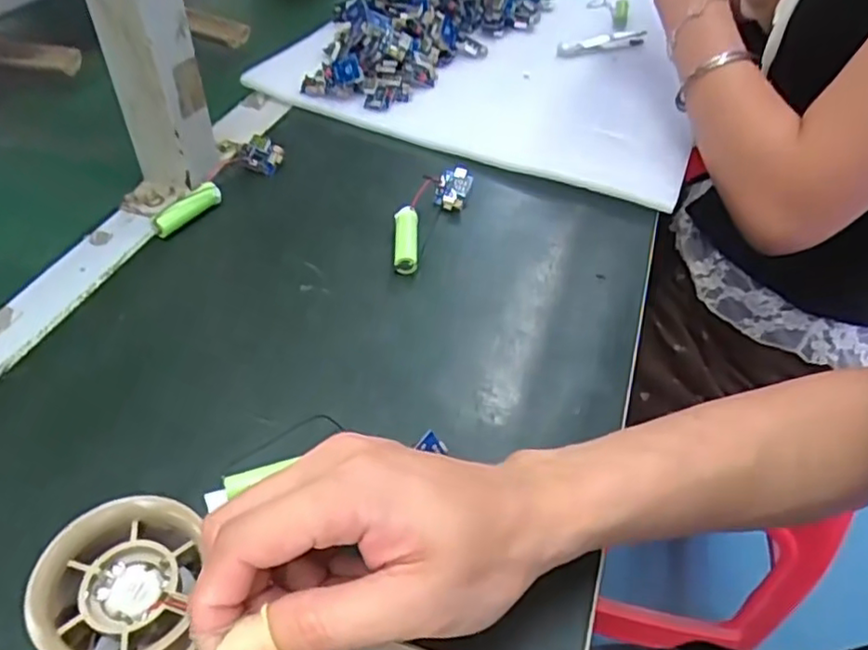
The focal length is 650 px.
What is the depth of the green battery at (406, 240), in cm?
41.5
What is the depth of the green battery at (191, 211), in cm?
41.3
